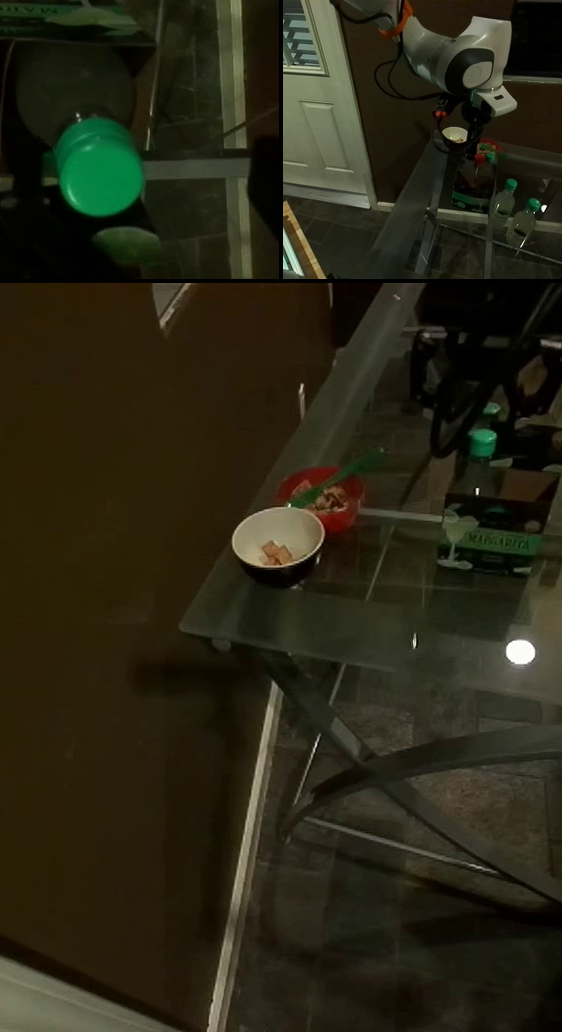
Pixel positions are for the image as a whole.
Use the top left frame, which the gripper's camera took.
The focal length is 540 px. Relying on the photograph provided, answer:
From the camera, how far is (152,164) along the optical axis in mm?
377

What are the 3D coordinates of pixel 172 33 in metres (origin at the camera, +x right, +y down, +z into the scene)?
(0.067, -0.225, 1.142)

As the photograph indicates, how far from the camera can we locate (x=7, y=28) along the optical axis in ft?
0.657

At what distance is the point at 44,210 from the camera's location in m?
0.119

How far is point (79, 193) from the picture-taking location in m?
0.160

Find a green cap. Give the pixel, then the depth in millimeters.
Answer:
[100, 170], 160 millimeters

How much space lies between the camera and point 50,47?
19.7 cm

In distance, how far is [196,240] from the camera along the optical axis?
1357 mm

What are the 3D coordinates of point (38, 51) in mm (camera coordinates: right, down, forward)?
(-38, -33, 198)

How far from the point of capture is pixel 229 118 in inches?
49.79

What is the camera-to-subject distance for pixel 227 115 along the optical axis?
4.121 feet
